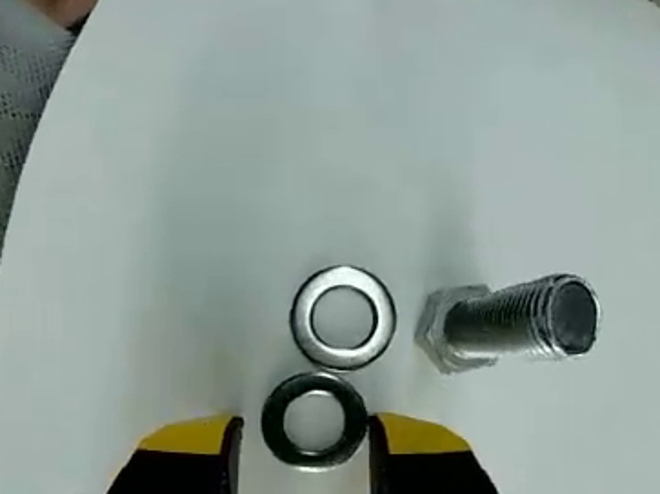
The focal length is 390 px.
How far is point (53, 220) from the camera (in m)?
0.146
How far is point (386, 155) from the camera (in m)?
0.148
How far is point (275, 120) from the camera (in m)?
0.153
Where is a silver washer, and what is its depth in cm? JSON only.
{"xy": [342, 276], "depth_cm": 13.6}
